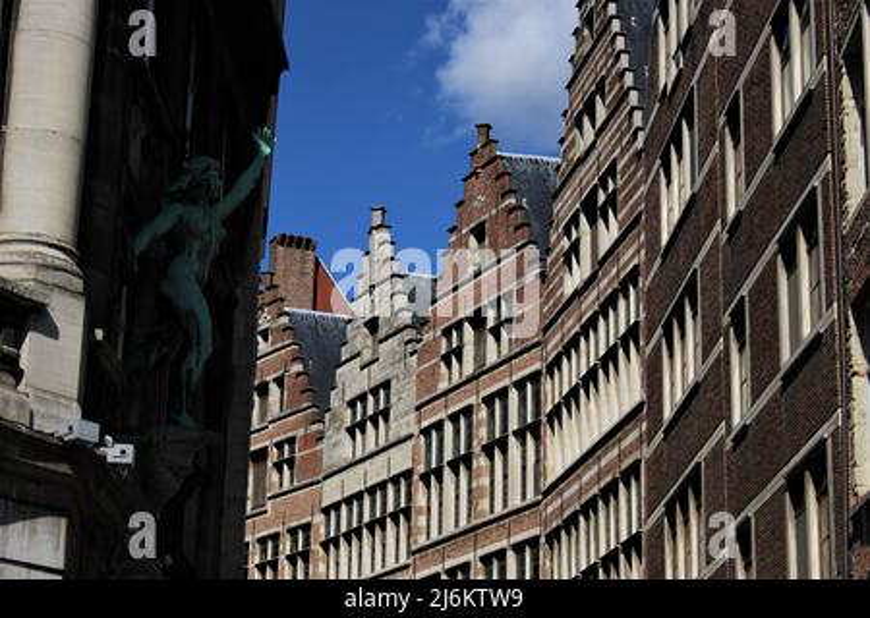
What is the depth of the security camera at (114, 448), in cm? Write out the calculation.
Edges: (97, 450), (135, 450)
Physical size ≈ 26.7 cm
Size in pixels = 135 - 97 = 38 px
Focal length ≈ 2180 px
Depth = focal length * physical size / size in pixels = 2180 * 26.7 / 38 = 1531.7 cm
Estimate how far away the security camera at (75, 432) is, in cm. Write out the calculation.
Edges: (56, 432), (100, 439)
Physical size ≈ 29.5 cm
Size in pixels = sqrt((100 - 56)^2 + (439 - 432)^2) = 45 px
Depth = focal length * physical size / size in pixels = 2180 * 29.5 / 45 = 1429.1 cm
